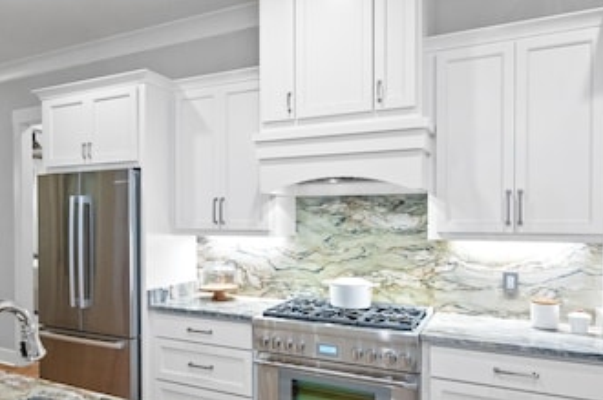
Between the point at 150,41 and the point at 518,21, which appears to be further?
the point at 150,41

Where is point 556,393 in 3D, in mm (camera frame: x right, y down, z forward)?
(1007, 785, 2236)

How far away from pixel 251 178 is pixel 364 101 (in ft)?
2.73

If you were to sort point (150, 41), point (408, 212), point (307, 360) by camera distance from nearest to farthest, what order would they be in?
point (307, 360)
point (408, 212)
point (150, 41)

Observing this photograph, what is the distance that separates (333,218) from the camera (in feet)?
10.5

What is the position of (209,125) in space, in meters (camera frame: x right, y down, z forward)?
(-0.58, -0.46, 3.21)

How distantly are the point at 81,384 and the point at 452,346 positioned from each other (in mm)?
2173

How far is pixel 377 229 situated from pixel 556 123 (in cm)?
103

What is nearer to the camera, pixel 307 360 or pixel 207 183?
pixel 307 360

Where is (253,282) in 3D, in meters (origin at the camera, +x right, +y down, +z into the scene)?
(-0.33, 0.54, 3.39)

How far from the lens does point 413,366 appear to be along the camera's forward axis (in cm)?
240

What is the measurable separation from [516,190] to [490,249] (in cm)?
44

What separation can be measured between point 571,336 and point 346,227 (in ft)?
4.08

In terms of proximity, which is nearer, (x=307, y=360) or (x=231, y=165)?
(x=307, y=360)

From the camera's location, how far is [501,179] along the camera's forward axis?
8.48 ft

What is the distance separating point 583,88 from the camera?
8.13ft

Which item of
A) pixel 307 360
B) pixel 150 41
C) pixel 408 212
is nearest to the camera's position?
pixel 307 360

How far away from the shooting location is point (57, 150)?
3.36 metres

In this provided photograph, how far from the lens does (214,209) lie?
3.19 meters

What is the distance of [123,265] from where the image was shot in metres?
2.96

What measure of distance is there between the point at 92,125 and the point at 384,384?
2310mm

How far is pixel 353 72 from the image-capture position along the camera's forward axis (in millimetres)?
2667

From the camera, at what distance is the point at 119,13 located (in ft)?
11.4
